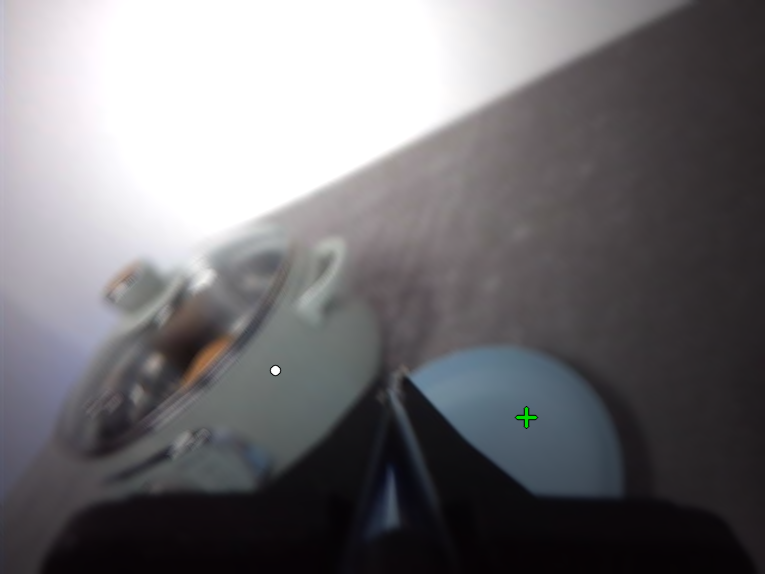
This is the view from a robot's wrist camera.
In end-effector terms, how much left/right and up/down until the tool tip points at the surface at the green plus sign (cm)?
8.6 centimeters to the right, 13.0 centimeters down
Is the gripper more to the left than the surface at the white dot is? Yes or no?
no
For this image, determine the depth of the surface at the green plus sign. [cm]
about 34.3 centimeters
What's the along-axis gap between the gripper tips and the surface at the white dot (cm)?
about 20.1 centimeters
